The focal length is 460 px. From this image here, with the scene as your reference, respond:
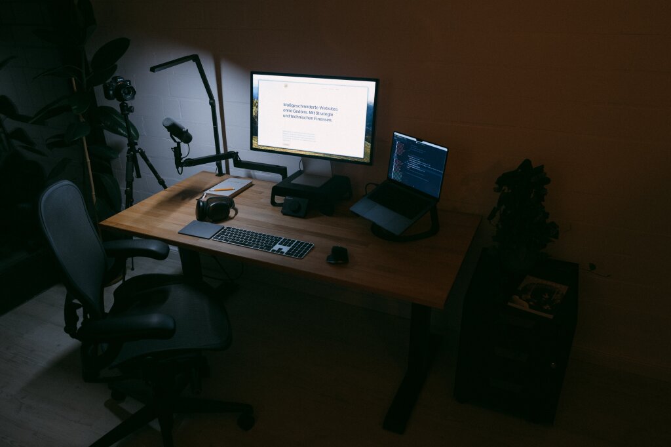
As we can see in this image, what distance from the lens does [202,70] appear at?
2.47 metres

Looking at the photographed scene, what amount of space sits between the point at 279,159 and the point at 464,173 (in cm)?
104

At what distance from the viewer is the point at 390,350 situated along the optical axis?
2.50 meters

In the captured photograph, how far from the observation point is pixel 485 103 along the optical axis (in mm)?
2100

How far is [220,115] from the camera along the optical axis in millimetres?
2715

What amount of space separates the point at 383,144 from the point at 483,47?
642mm

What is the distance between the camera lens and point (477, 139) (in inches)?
85.4

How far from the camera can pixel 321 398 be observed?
220 cm

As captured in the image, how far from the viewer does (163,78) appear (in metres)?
2.80

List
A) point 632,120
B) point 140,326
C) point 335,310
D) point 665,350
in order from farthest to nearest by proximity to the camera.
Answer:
point 335,310 > point 665,350 > point 632,120 > point 140,326

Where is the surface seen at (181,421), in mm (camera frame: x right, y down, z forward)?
(-687, 883, 2076)

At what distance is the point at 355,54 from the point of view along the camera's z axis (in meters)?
2.26

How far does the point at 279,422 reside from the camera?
2080 mm

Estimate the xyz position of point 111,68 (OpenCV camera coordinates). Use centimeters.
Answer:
(-130, -90, 269)

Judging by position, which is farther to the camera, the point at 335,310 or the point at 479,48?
the point at 335,310

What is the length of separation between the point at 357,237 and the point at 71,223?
1121 mm

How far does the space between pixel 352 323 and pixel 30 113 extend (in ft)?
8.50

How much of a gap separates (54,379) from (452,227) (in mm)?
2082

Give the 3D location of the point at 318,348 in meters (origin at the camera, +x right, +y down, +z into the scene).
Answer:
(-0.09, 0.68, 2.52)

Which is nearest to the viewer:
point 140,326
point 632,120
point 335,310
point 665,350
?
point 140,326

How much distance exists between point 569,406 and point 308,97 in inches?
74.5

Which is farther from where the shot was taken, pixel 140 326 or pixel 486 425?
pixel 486 425
